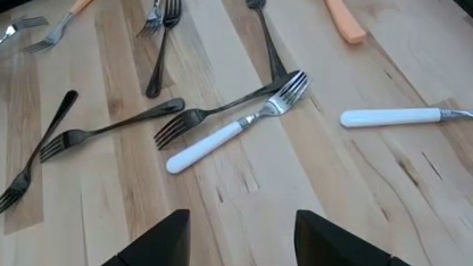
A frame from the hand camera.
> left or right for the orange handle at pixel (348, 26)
right
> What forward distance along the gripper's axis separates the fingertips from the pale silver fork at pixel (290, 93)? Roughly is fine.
288 mm
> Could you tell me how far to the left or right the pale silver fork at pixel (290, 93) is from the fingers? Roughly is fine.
74 mm to the right
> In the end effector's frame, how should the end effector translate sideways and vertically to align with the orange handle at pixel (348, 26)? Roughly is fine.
141 mm to the right, 54 mm up
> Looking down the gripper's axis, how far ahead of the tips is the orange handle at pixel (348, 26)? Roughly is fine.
331 mm
